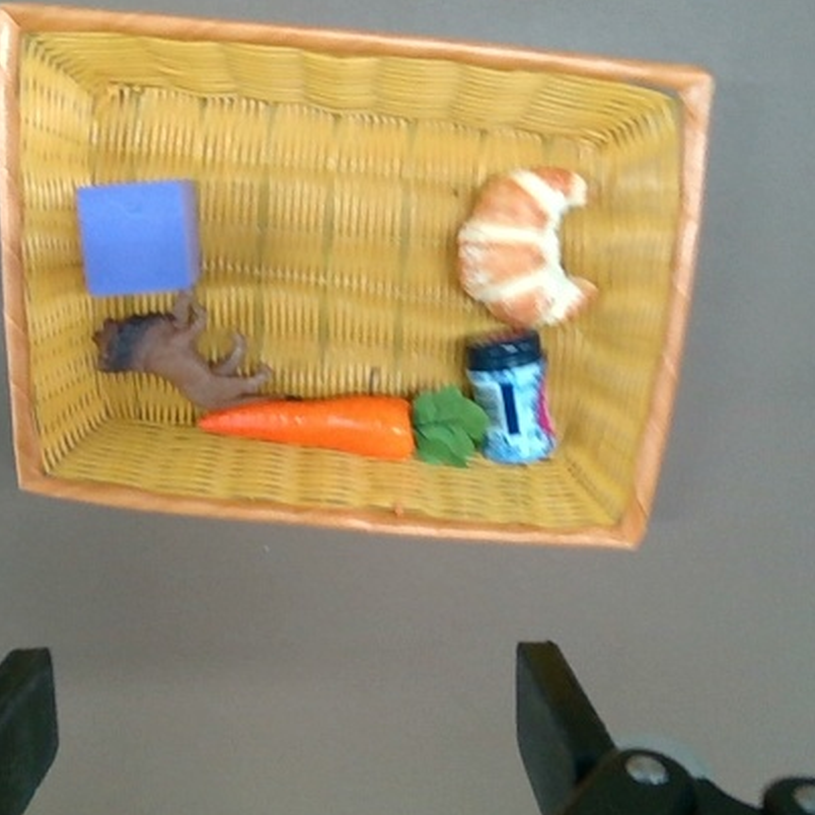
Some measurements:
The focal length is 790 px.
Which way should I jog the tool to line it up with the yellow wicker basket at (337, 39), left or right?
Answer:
right
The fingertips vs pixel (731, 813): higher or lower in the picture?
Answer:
higher
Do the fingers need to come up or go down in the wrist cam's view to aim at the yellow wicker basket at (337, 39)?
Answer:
up
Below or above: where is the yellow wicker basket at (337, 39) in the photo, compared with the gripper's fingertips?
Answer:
above
